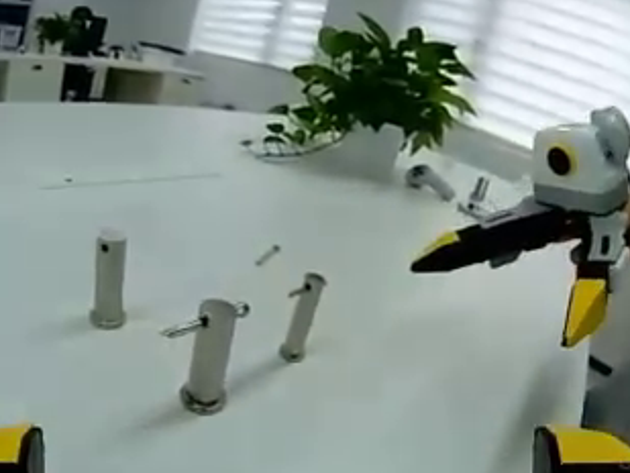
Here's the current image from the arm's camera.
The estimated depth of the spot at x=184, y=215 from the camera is 19 in.
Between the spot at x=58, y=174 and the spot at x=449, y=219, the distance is 27 in.
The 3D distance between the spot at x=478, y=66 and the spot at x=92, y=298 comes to 101 in.
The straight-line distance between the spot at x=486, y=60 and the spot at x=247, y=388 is 101 in.
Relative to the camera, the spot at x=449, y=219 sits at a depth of 32 in.
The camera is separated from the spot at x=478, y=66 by 91 in.
